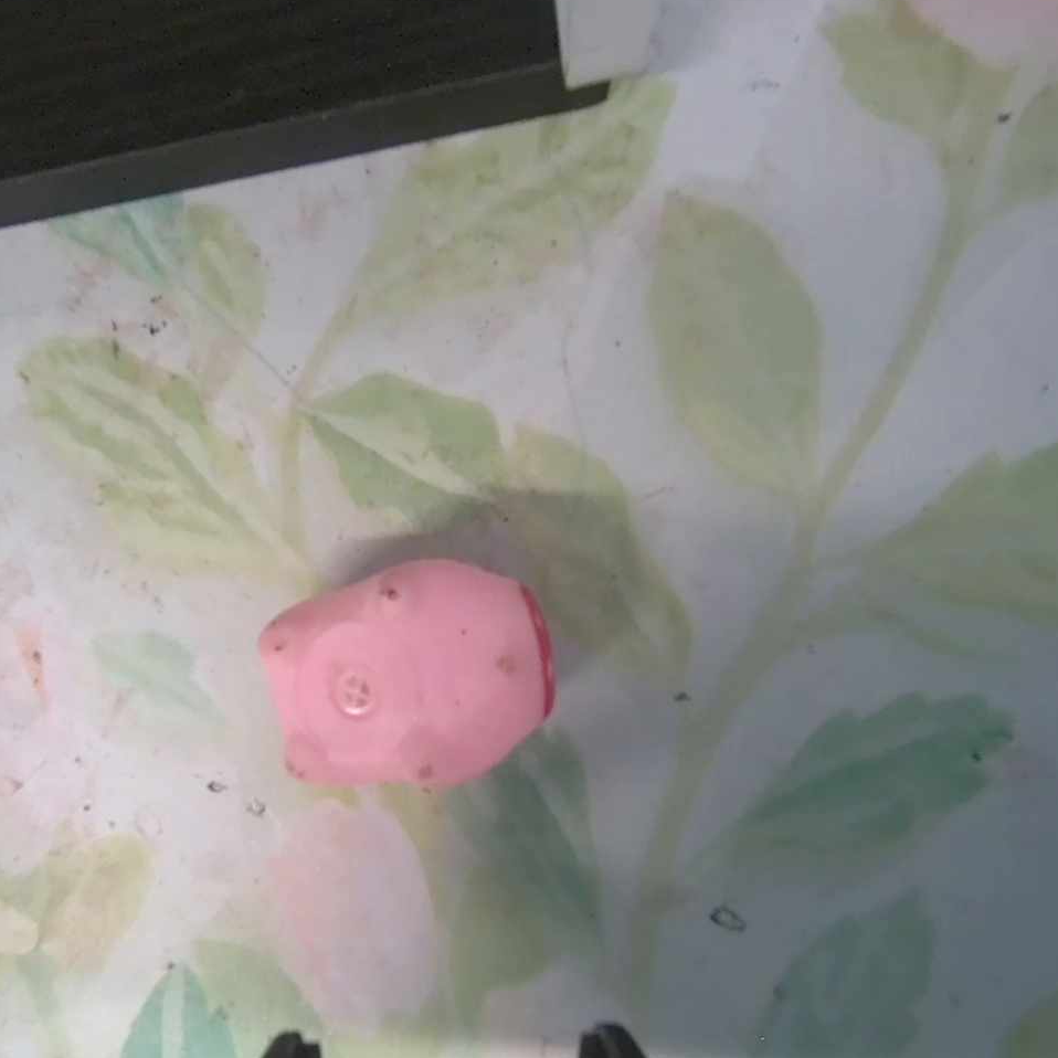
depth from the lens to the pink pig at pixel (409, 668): 10.3 centimeters.
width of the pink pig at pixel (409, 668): 2.9 centimeters.
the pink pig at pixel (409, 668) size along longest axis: 4.1 centimeters.
